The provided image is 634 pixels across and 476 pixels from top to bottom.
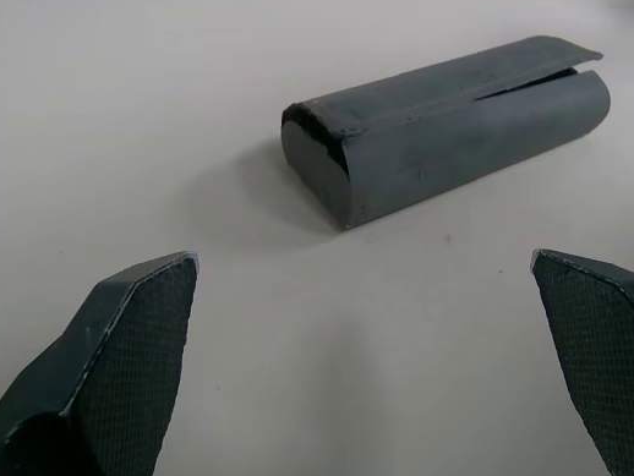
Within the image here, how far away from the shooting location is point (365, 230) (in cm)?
20.5

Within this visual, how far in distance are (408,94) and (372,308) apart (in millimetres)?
90

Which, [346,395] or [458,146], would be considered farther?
[458,146]

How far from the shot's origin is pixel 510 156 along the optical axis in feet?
0.735

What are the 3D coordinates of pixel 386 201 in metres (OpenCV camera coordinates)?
(0.027, -0.014, 0.190)

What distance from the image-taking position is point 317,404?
0.147 metres

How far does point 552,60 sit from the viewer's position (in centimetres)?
22.7

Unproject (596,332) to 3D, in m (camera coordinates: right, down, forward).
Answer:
(0.046, 0.015, 0.078)

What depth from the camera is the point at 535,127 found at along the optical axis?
0.730 feet

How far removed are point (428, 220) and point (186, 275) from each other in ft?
0.456

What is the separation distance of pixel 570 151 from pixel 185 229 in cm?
19.6

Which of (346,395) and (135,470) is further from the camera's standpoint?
(346,395)

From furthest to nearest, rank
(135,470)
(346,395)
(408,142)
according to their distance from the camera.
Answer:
(408,142)
(346,395)
(135,470)

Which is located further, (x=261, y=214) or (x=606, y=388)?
(x=261, y=214)

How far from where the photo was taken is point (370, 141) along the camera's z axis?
17.9 cm

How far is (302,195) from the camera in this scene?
8.54 inches

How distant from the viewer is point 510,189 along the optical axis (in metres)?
0.227

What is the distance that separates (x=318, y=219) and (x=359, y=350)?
2.62 inches

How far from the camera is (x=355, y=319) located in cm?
17.1

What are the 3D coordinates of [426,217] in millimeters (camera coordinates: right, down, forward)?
(48, -9, 213)

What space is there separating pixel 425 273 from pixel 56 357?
5.86 inches

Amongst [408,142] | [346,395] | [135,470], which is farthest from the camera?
[408,142]

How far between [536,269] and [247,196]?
139 millimetres
